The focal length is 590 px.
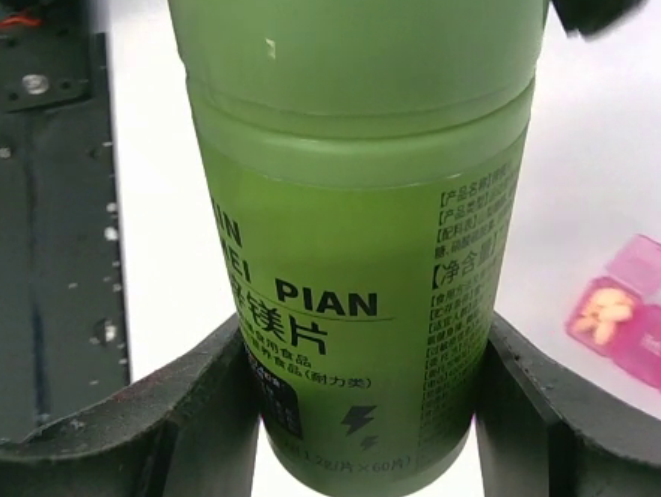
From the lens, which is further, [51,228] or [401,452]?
[51,228]

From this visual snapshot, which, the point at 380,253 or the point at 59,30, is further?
the point at 59,30

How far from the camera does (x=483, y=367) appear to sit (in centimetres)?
12.0

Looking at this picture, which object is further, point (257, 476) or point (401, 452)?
point (257, 476)

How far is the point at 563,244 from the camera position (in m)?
0.333

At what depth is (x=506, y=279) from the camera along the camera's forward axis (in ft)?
1.113

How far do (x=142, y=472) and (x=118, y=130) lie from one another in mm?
383

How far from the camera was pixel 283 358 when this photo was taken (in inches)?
3.82

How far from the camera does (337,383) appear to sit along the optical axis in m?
0.096

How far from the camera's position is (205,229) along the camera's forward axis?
392 millimetres

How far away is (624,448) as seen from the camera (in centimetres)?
6.3

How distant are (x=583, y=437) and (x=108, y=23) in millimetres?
446

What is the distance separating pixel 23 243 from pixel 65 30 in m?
0.152

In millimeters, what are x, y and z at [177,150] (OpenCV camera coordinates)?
(-102, -66, 403)

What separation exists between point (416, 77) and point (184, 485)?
0.207 ft

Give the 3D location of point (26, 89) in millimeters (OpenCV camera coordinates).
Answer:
(-212, -112, 428)

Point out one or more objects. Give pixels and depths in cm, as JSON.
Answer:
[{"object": "green bottle", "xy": [358, 219], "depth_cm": 7.2}]

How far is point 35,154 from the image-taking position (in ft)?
1.394
